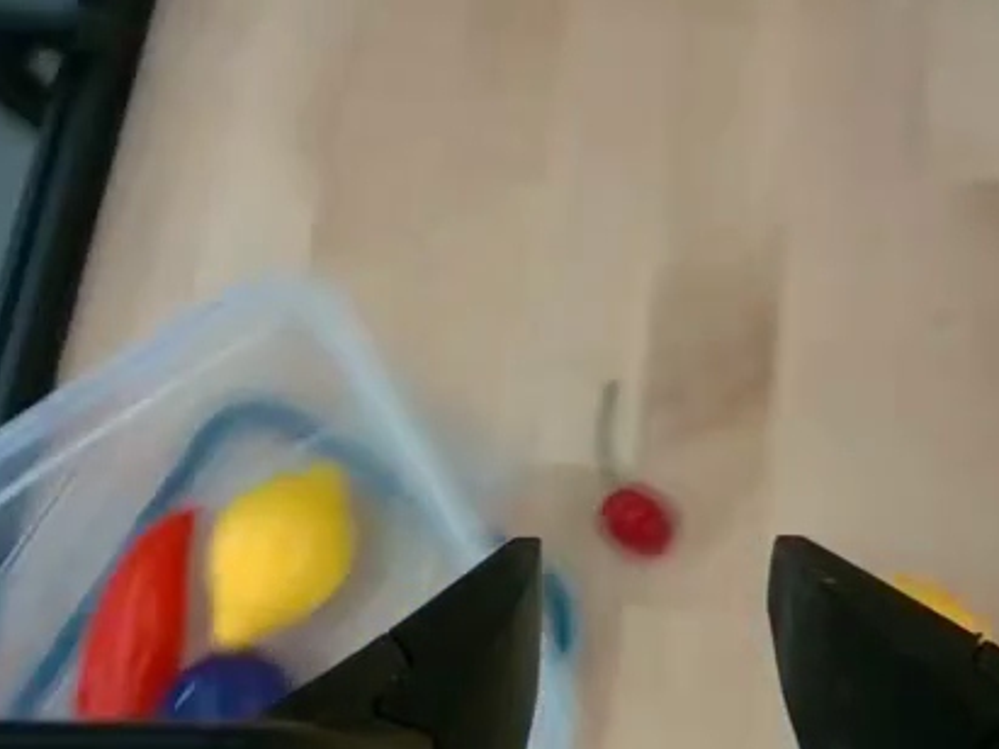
[request] Report the distance the tupperware at x=100, y=516 lies ahead of the fingertips along the gripper's heading.
[reply] The remaining forward travel before the fingers are even with the tupperware at x=100, y=516 is 6.4 inches.
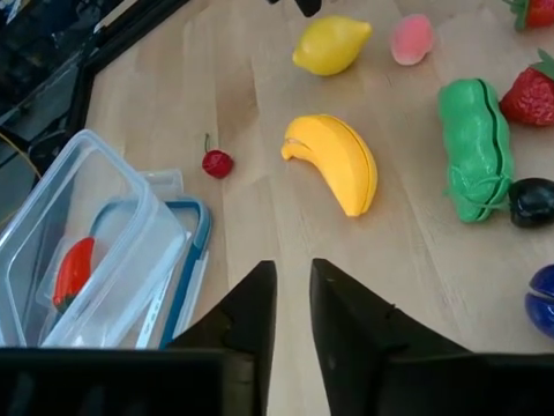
[request] Report the distance the red pepper lies ahead of the fingertips along the gripper's heading.
[reply] The remaining forward travel before the fingers are even with the red pepper is 8.2 inches.
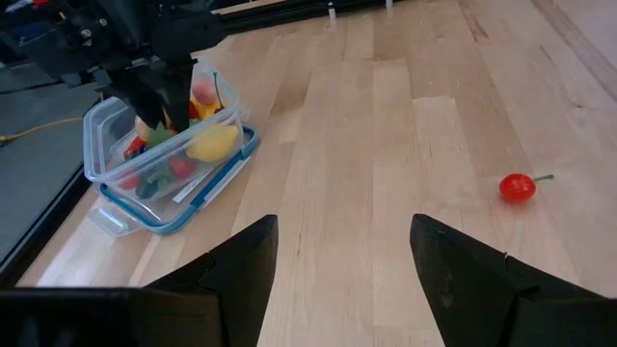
[request] Report the distance the lone berry lies ahead of the fingertips along the gripper's heading.
[reply] The remaining forward travel before the fingers are even with the lone berry is 5.3 inches.
